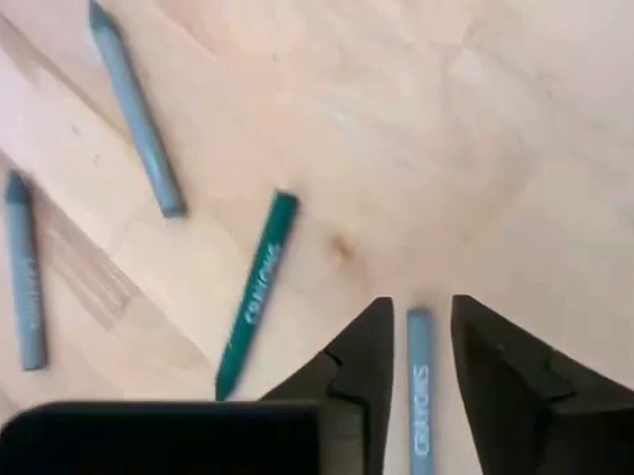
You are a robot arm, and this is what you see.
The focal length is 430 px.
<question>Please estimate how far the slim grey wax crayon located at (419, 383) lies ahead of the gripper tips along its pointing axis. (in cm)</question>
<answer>2.7cm</answer>
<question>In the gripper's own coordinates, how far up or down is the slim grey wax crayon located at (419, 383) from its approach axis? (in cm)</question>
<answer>4.4cm down</answer>
